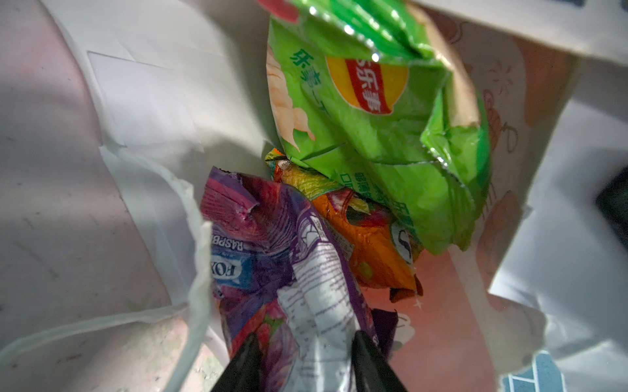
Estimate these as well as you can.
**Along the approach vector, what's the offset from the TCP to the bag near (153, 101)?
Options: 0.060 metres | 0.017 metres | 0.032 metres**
0.060 metres

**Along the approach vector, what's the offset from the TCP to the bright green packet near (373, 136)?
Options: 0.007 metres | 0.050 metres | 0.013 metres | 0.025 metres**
0.050 metres

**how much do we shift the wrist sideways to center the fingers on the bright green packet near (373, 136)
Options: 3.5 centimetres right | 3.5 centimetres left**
3.5 centimetres right

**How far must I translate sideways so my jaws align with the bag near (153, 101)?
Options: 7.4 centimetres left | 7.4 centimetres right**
7.4 centimetres left

